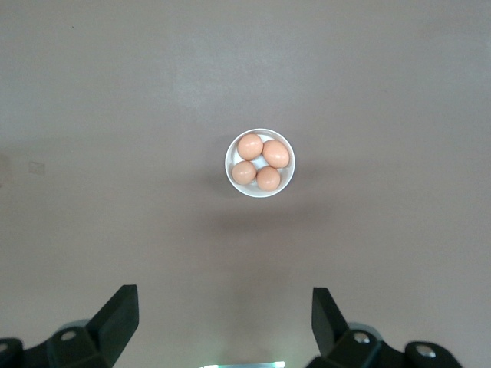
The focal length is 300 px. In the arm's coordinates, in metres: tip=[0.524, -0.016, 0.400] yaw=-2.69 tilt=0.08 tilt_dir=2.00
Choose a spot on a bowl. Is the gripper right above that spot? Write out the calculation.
Bowl: at (251, 189)
Going straight down, the gripper lands at: (239, 179)
Offset right in the image ≈ 0.021 m
Offset up in the image ≈ -0.021 m
Image right, in the arm's axes = (cos(yaw), sin(yaw)) = (cos(-2.69), sin(-2.69)) = (-0.900, -0.436)
Image up, in the arm's axes = (-sin(yaw), cos(yaw)) = (0.436, -0.900)
Move = offset right · image right + offset up · image up = 0.021 · (-0.900, -0.436) + (-0.021) · (0.436, -0.900) = (-0.028, 0.010) m
Goal = tip + move = (0.524, -0.016) + (-0.028, 0.010) = (0.496, -0.006) m
Length of the move = √((-0.028)² + 0.010²) = 0.030 m
Lined up (within 0.02 m)? 0.030 ≥ 0.02, so no
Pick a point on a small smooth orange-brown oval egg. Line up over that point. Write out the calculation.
Small smooth orange-brown oval egg: at (249, 147)
Going straight down, the gripper lands at: (239, 179)
Offset right in the image ≈ 0.019 m
Offset up in the image ≈ 0.053 m
Image right, in the arm's axes = (cos(yaw), sin(yaw)) = (cos(-2.69), sin(-2.69)) = (-0.900, -0.436)
Image up, in the arm's axes = (-sin(yaw), cos(yaw)) = (0.436, -0.900)
Move = offset right · image right + offset up · image up = 0.019 · (-0.900, -0.436) + 0.053 · (0.436, -0.900) = (0.006, -0.056) m
Goal = tip + move = (0.524, -0.016) + (0.006, -0.056) = (0.530, -0.072) m
Length of the move = √(0.006² + (-0.056)²) = 0.056 m
Lined up before the move (within 0.02 m)? 0.056 ≥ 0.02, so no
